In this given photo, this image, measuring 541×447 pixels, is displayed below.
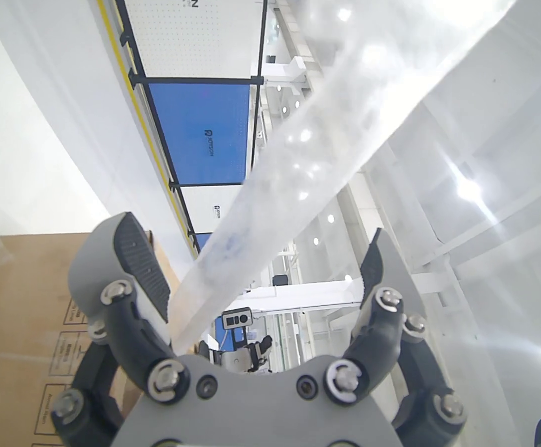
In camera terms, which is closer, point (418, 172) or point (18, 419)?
point (18, 419)

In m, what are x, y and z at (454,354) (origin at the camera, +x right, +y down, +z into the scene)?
(3.653, 2.604, 4.683)

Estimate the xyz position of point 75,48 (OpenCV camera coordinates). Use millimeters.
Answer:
(-1108, -996, 1197)

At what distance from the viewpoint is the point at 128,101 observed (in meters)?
1.899

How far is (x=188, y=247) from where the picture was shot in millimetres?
4325

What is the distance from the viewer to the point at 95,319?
0.246 feet

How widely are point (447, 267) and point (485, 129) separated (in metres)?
2.659

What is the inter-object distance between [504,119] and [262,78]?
158.88 inches

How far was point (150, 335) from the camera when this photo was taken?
0.227 feet

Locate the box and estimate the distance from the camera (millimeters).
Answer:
(8, 335), 169 millimeters

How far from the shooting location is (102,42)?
1476 mm

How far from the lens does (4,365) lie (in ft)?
0.516

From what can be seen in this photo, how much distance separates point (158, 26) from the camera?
1685mm

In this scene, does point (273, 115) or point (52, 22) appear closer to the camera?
point (52, 22)

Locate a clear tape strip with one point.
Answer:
(293, 155)

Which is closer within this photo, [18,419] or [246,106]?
[18,419]

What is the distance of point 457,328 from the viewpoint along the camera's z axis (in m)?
4.682

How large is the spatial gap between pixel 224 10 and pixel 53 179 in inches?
80.71

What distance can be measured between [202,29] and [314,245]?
6.550 meters
